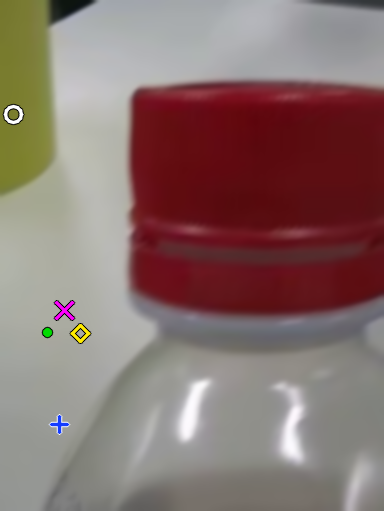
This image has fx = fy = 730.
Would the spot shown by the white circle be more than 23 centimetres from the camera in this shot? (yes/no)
Yes
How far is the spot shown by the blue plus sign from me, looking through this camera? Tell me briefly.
The camera is 33.4 centimetres from the spot shown by the blue plus sign.
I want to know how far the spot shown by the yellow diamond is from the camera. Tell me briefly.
Somewhere near 39.0 centimetres.
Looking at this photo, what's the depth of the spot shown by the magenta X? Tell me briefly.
The depth is 40.8 centimetres.
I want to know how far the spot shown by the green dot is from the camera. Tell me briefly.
Looks like 39.3 centimetres.
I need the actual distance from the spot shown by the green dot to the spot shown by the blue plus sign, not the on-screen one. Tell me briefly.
That's roughly 7.1 centimetres.
